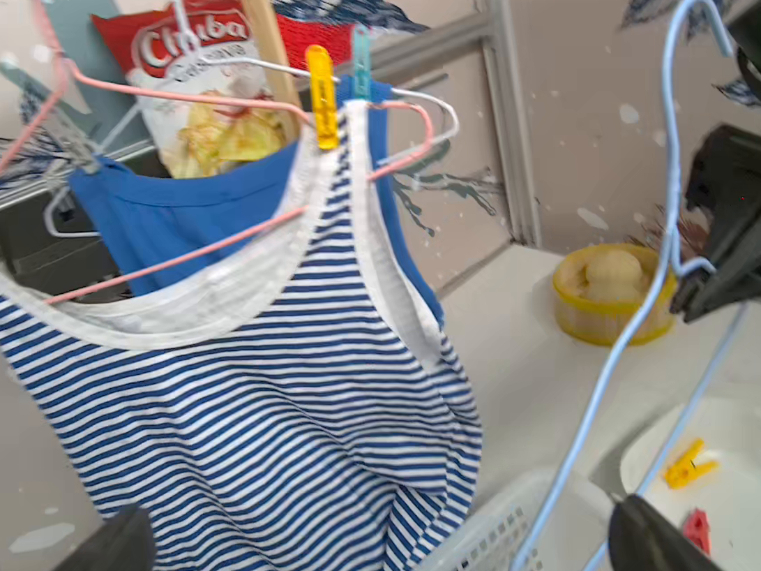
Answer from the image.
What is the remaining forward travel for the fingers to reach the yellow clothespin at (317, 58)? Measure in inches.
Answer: 9.0
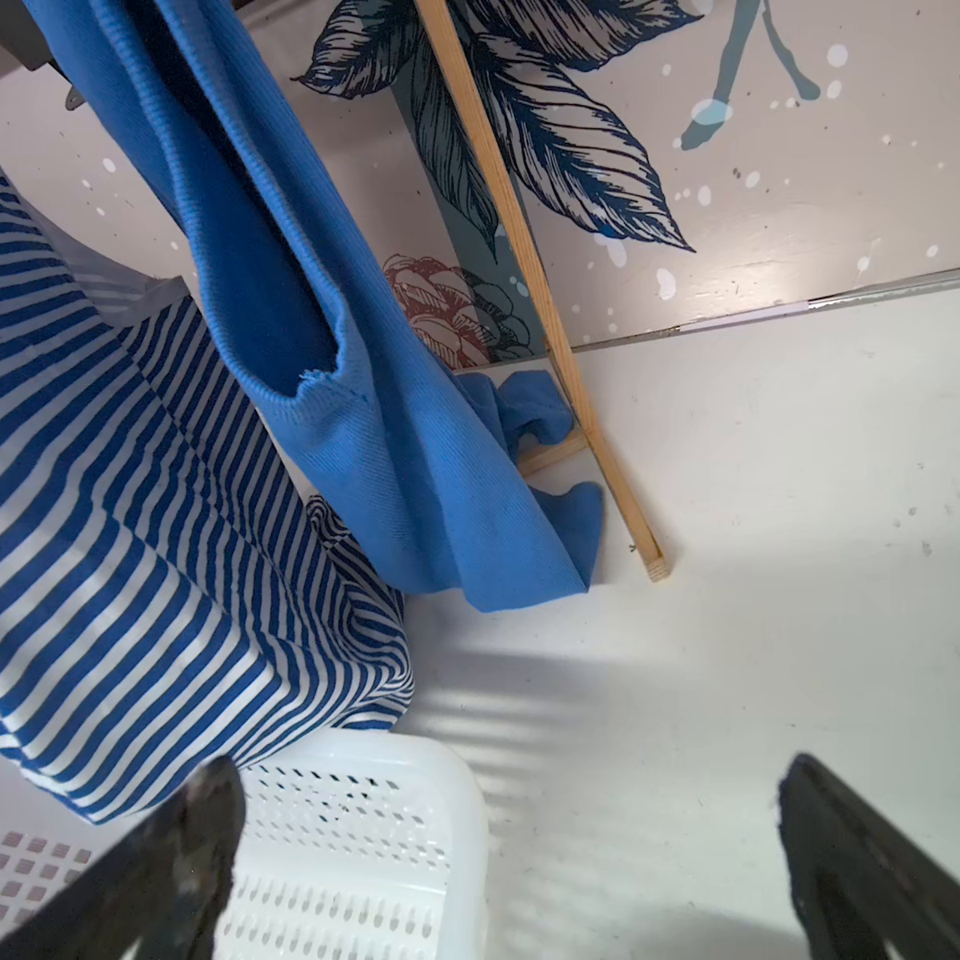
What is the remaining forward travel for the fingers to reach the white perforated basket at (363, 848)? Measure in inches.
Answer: 4.2
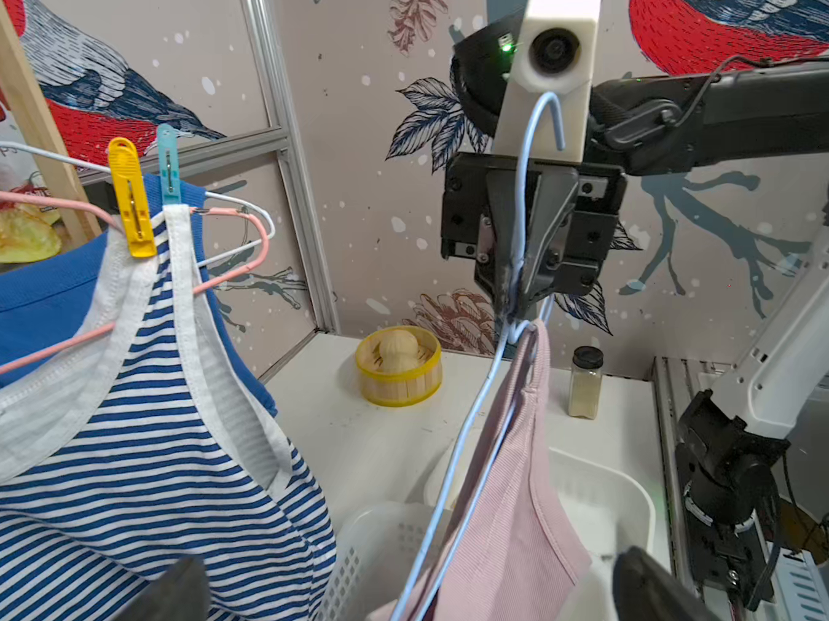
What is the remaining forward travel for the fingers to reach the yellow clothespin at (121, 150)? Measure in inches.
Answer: 6.3
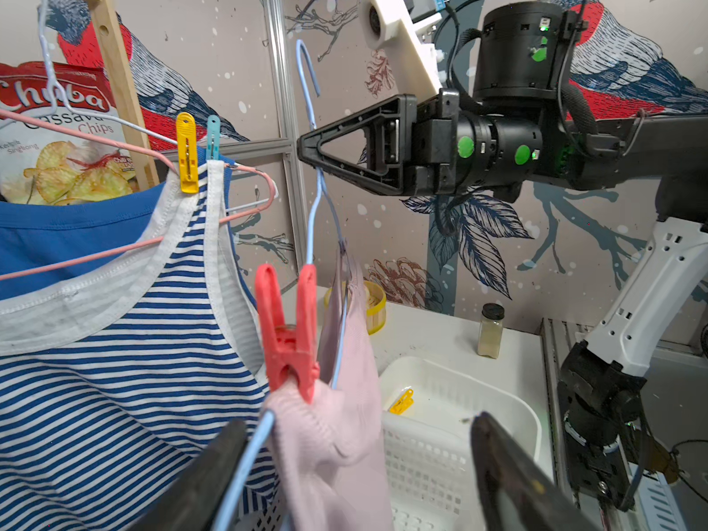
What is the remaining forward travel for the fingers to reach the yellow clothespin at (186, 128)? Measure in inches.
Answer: 7.2
